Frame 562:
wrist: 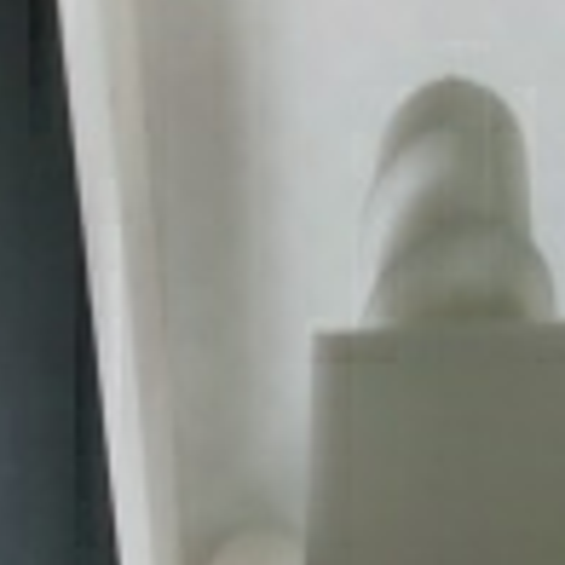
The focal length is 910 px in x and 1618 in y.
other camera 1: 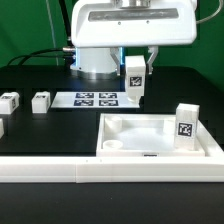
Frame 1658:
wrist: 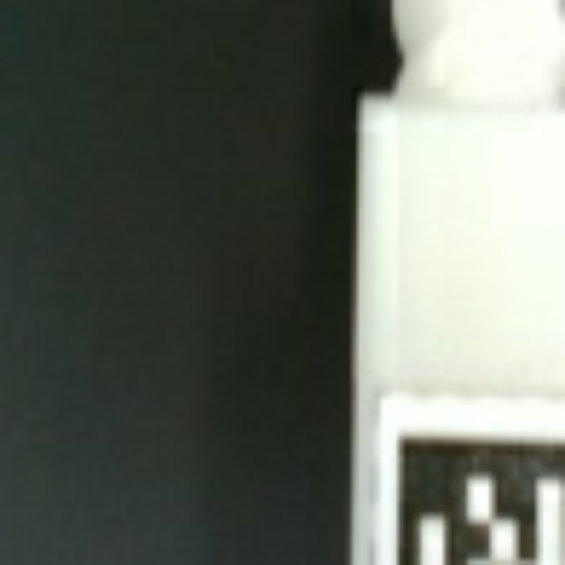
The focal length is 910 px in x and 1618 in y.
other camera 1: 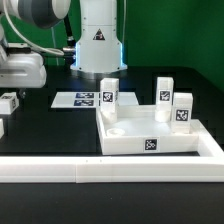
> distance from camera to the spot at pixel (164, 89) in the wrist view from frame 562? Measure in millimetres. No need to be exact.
194
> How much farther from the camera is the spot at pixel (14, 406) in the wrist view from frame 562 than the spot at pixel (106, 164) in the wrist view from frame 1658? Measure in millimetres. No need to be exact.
77
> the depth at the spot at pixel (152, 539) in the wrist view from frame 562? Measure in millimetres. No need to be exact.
197
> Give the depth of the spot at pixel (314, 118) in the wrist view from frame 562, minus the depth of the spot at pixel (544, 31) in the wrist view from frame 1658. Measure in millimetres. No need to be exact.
85
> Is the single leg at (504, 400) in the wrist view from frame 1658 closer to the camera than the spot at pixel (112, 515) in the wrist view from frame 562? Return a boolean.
True
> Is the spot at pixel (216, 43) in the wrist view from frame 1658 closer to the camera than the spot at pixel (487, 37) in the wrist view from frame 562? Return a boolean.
True
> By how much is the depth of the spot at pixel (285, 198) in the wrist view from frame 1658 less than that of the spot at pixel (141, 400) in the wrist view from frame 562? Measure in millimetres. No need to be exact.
54
